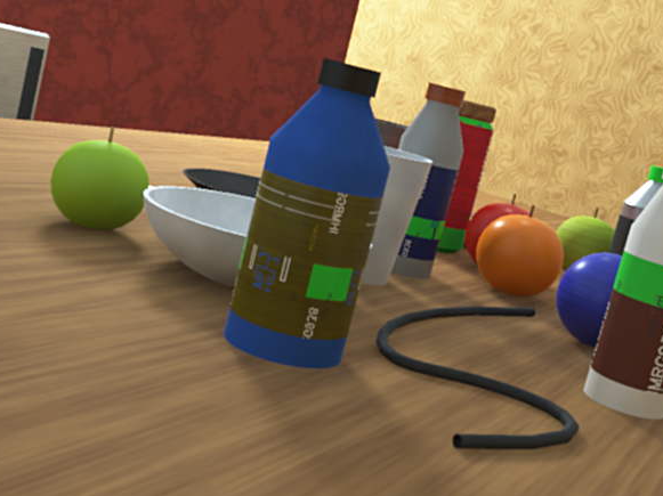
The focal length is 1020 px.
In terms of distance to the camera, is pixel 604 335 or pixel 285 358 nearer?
pixel 285 358

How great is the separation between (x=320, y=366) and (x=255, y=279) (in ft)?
0.177

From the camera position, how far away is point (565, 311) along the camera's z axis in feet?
2.277

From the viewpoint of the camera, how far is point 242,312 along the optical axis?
0.505m

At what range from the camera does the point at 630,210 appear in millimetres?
925

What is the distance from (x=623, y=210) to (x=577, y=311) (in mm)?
284

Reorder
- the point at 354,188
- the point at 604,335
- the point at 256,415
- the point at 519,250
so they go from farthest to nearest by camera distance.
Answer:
1. the point at 519,250
2. the point at 604,335
3. the point at 354,188
4. the point at 256,415

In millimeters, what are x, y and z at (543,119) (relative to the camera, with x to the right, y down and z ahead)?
(343, -208, 1626)

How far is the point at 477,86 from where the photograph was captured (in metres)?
1.675

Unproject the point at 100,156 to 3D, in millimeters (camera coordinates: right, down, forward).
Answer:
(-149, -59, 663)

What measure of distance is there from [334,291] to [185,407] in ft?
0.370

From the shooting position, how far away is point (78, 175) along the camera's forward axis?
659mm

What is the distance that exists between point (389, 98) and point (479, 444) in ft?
4.433

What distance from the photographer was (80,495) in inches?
12.58

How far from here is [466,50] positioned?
5.515 feet

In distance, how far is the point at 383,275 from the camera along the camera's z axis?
0.737m

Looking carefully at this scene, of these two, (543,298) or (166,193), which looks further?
(543,298)
